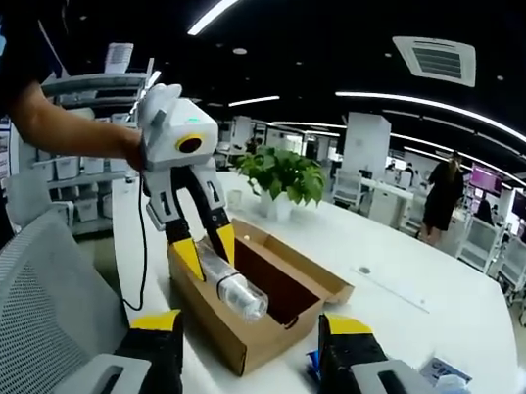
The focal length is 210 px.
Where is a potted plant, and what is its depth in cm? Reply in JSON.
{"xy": [289, 178], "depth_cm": 77.8}
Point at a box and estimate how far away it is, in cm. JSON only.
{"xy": [297, 284], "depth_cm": 33.8}
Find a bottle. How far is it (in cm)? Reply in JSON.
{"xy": [247, 301], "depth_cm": 16.4}
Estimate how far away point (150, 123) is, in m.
0.167
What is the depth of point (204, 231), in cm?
69.4
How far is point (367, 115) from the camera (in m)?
4.480
